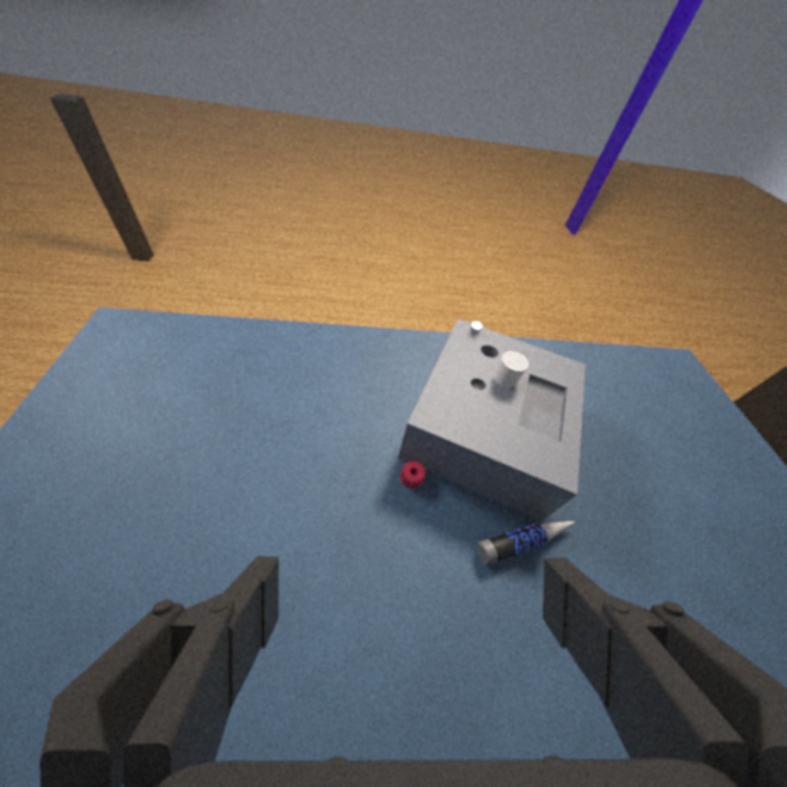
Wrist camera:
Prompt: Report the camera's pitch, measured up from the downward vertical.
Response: 39°

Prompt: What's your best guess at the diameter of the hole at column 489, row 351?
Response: 18 mm

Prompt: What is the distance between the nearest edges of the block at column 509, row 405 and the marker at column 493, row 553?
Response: 4 mm

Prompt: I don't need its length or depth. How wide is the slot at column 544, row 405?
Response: 35 mm

